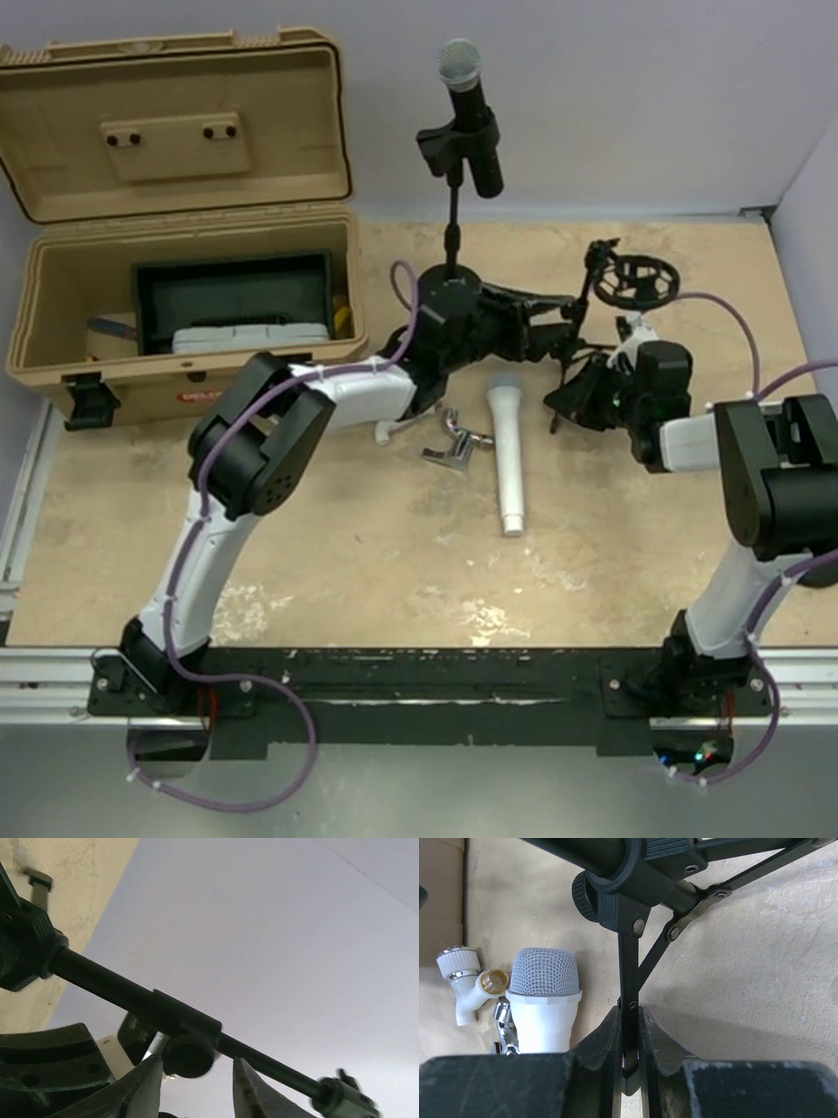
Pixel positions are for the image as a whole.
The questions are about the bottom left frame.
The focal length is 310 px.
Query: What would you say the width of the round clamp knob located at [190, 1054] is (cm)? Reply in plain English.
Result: Edge to edge, the round clamp knob located at [190, 1054] spans 2.4 centimetres.
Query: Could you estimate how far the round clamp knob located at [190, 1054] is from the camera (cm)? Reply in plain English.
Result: Relative to the camera, the round clamp knob located at [190, 1054] sits at a depth of 13.7 centimetres.
